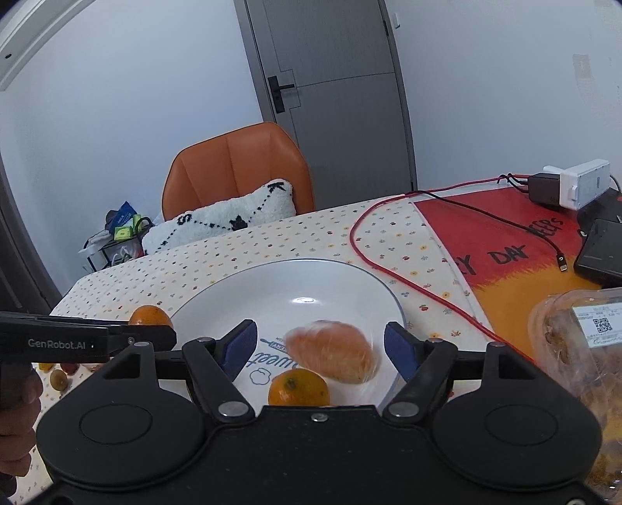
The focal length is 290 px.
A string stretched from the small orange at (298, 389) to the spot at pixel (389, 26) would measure 1.922 m.
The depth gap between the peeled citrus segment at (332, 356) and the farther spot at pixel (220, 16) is 1.070 m.
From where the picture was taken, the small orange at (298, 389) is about 0.156 m away.
